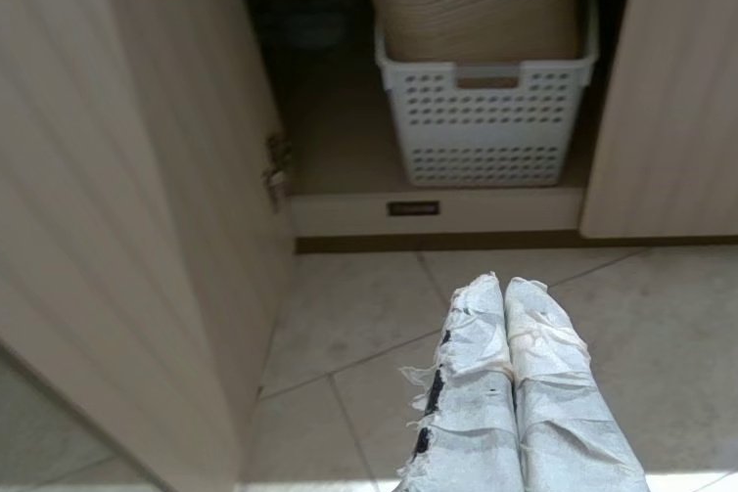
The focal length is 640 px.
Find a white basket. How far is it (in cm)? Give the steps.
Position in the image: (484, 137)
Endpoints: (392, 113), (581, 93)
Apparent size = sqrt((581 - 392)^2 + (113 - 93)^2) = 190 px
Actual size ≈ 23.3 cm
Distance from the camera = focal length * actual size / apparent size = 640 * 23.3 / 190 = 78.5 cm
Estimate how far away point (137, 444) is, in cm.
51.6
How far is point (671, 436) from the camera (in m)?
0.771
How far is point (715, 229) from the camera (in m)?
0.869
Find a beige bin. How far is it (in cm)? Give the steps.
Position in the image: (454, 20)
Endpoints: (380, 21), (576, 21)
Apparent size = 576 - 380 = 196 px
Actual size ≈ 23.6 cm
Distance from the camera = focal length * actual size / apparent size = 640 * 23.6 / 196 = 77.1 cm
